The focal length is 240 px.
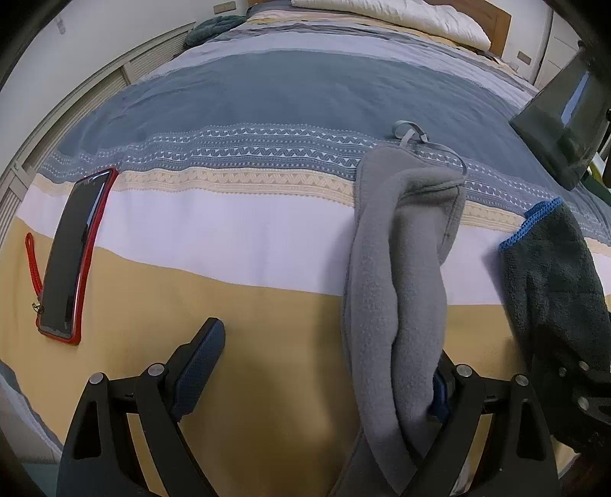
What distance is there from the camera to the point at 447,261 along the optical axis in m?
0.112

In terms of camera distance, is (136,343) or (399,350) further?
(136,343)

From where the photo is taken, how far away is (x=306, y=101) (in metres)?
0.184

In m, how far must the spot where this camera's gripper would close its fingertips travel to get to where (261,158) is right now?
0.107

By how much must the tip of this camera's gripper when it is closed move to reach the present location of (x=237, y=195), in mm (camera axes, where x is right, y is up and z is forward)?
(-40, 72, 3)

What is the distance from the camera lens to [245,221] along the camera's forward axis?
125mm

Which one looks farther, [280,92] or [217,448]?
[280,92]

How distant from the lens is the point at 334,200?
0.129 metres

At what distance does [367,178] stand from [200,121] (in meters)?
0.165

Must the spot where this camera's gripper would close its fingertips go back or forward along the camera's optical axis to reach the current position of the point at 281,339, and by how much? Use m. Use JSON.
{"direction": "back", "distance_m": 0.032}

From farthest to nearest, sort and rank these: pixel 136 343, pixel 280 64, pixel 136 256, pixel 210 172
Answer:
pixel 280 64, pixel 210 172, pixel 136 256, pixel 136 343

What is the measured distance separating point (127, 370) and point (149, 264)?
0.209 ft

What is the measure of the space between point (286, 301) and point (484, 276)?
0.368 feet

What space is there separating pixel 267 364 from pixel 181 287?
0.195 ft

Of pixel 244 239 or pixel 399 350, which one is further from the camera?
pixel 244 239

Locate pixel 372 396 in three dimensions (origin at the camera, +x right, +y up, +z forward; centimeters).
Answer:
(2.3, -4.7, 6.8)

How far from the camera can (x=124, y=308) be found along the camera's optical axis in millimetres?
105

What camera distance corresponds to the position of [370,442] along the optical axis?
0.207 ft

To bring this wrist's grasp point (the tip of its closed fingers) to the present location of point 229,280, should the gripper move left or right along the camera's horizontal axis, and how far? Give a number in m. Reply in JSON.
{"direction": "left", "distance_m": 0.037}

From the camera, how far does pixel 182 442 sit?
1.61 inches

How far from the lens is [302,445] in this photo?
0.258ft

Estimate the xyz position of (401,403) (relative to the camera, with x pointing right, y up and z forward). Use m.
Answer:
(0.033, -0.050, 0.065)

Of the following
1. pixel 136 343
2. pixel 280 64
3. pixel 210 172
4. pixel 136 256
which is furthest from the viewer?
pixel 280 64

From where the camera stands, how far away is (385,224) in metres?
0.095

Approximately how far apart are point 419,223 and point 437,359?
6.0 cm

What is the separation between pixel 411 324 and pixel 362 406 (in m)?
0.034

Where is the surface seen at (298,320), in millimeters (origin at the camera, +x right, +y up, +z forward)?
(-3, -28, 102)
